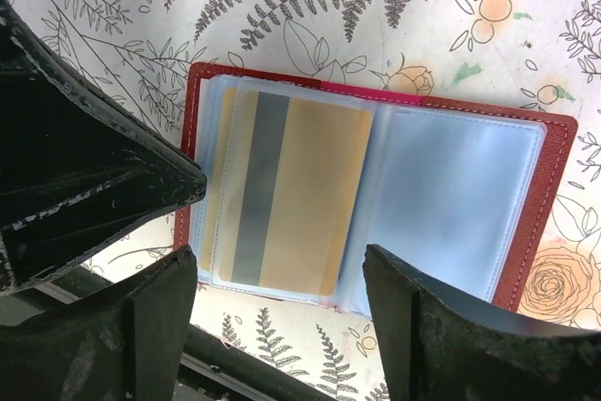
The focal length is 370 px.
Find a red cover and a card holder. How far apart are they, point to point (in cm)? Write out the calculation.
Red cover: at (560, 123), depth ≈ 15.7 cm
Card holder: at (345, 169), depth ≈ 16.0 cm
Gap in the image plane ≈ 9.5 cm
Depth gap = 16.0 − 15.7 = 0.3 cm
Total distance = √(gap in the image plane² + depth gap²) = √(9.5² + 0.3²) = 9.5 cm
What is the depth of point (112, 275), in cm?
19.2
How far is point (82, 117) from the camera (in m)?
0.101
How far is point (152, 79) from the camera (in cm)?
16.8
